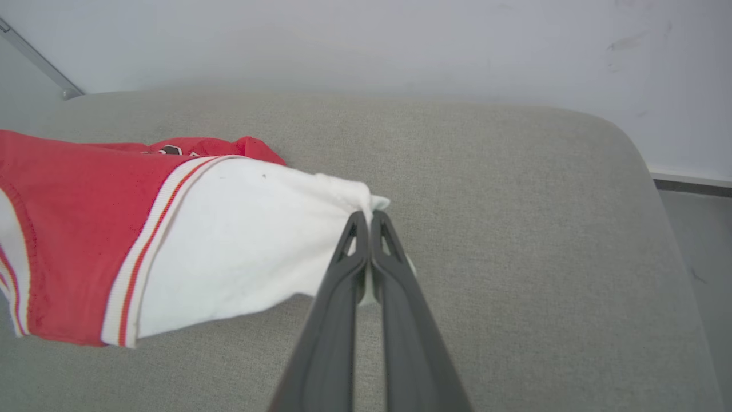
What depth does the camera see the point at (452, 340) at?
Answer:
10.1 in
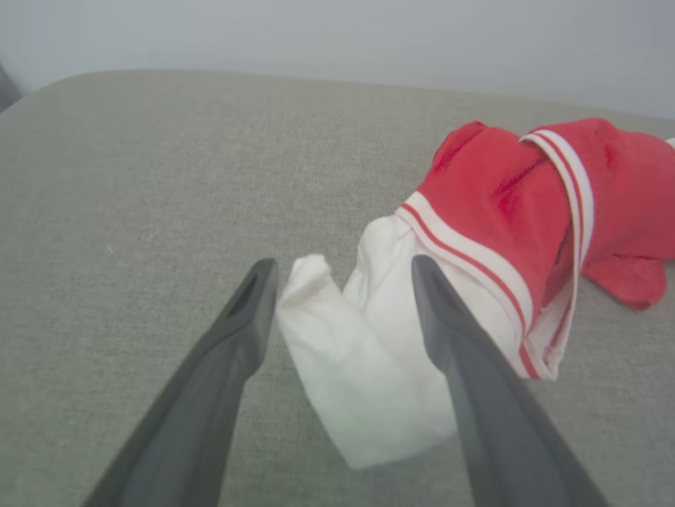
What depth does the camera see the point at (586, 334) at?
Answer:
6.8 in
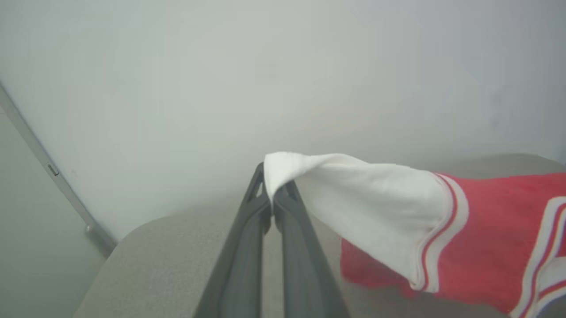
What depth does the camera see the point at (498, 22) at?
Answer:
21.5 in
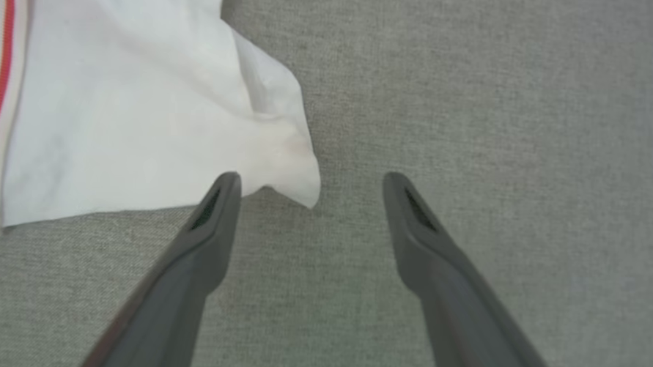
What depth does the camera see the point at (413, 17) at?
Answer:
6.3 in
